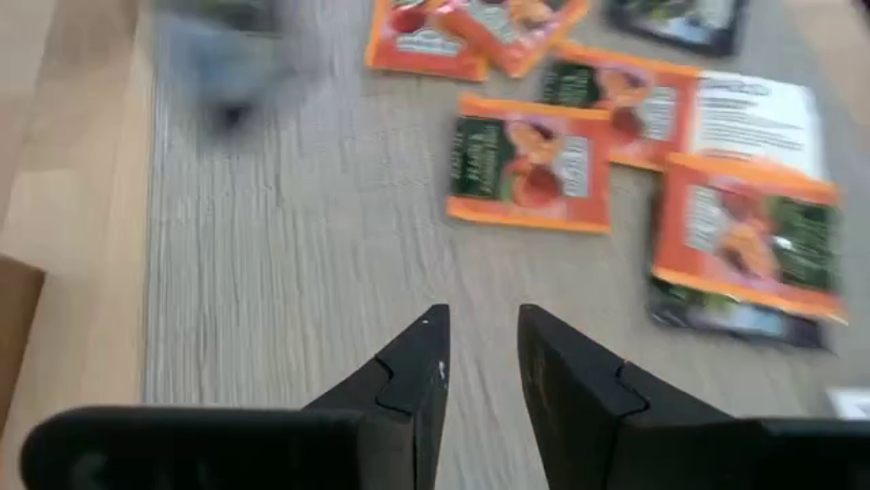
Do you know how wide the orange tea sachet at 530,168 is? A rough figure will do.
I'd say 74 millimetres.

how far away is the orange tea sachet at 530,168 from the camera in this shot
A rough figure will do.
Estimated at 204 millimetres.

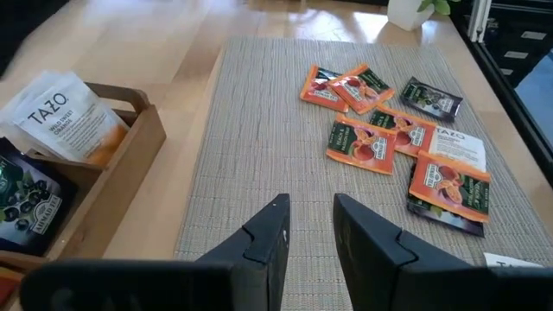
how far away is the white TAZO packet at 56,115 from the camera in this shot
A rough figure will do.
Estimated at 229 millimetres.

